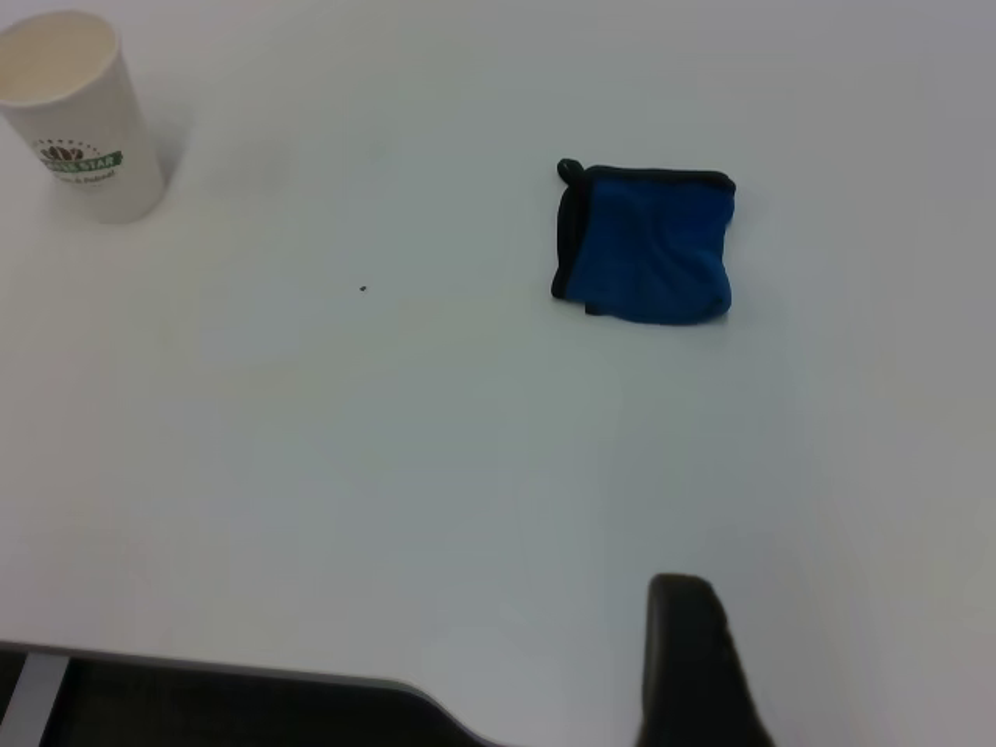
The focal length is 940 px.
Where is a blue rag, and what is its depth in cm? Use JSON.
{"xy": [641, 232], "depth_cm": 58.7}
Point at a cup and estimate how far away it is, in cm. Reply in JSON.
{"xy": [67, 97], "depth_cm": 52.8}
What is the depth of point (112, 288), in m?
0.609
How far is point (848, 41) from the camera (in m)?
0.671
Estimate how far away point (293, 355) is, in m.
0.574
